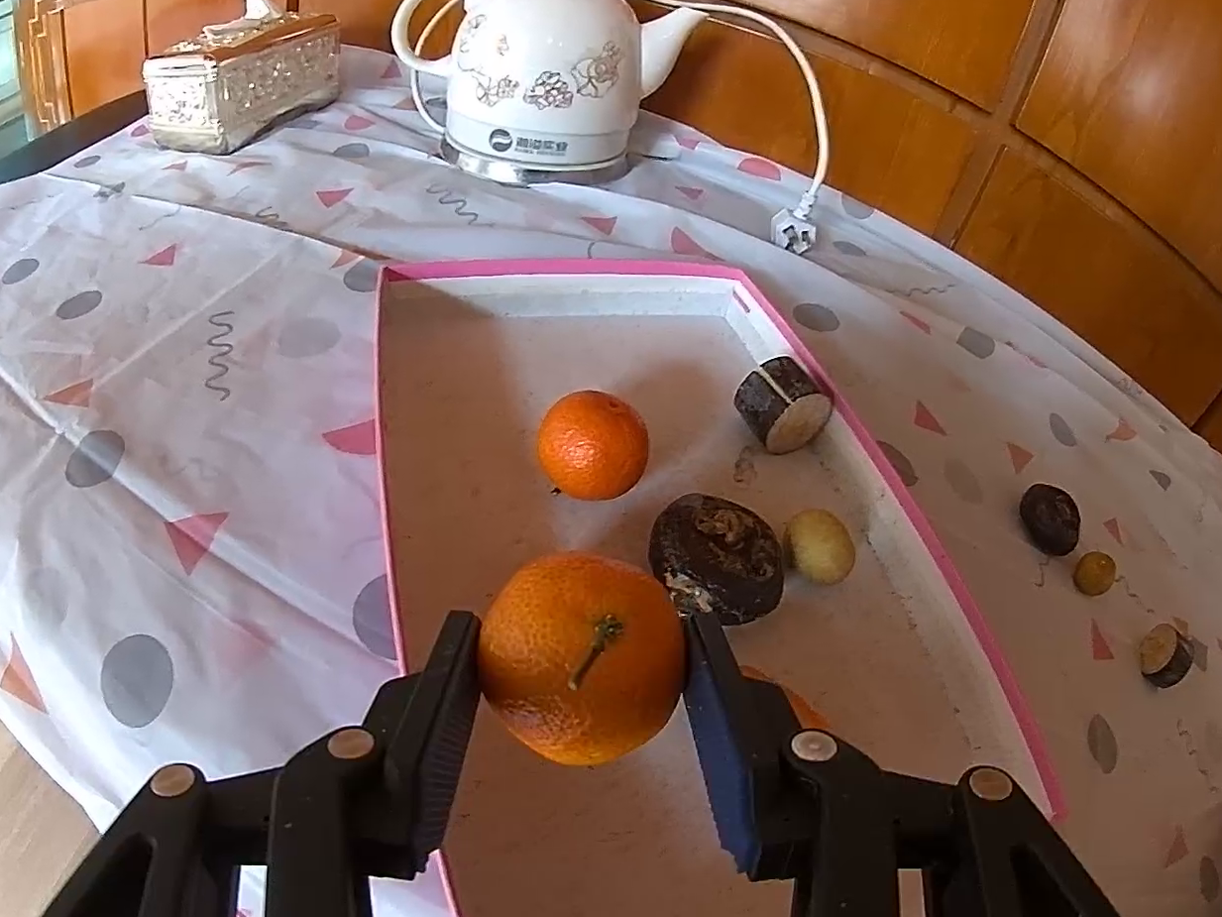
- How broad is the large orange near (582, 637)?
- 36 mm
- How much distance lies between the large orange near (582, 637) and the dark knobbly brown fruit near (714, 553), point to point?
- 94 mm
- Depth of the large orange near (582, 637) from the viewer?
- 96 mm
